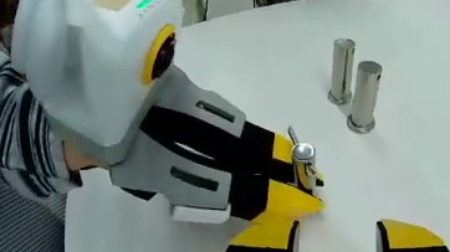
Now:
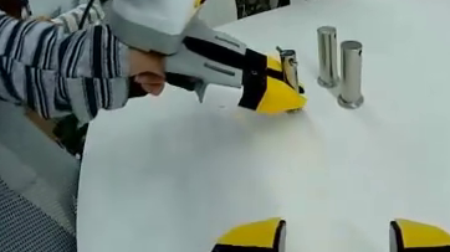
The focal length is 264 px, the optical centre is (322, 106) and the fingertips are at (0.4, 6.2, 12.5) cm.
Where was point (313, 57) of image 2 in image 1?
[326, 67]
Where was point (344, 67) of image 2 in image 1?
[359, 89]
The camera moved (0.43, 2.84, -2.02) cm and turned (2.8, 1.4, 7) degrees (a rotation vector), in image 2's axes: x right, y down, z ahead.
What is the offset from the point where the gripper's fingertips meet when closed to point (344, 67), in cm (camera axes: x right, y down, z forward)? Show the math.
Match in image 1: (359, 89)
Lens distortion: small
With the camera's turn undone = (359, 89) rotated by (-2.8, -1.4, -7) degrees = (351, 98)
Parallax in y = 98 − 67 = 31 px
Pixels from centre = 98 − 106 = -8 px
Depth = (focal length × move down − pixels from centre × move ahead) / parallax = (264 × 2.84 − (-8) × (-2.02)) / 31 = (749.76 − 16.16) / 31 = 733.6 / 31 = 23.7 cm
Right of the camera = (x − centre x) × depth / focal length = (344 − 322) × 23.7 / 264 = 2.0 cm
Down from the camera = (y − centre y) × depth / focal length = (67 − 106) × 23.7 / 264 = -3.5 cm
Offset = (right, down, depth) − fingertips = (2.0, -3.5, 23.7) − (0.4, 6.2, 12.5) = (1.6, -9.7, 11.2) cm
Between the fingers? no
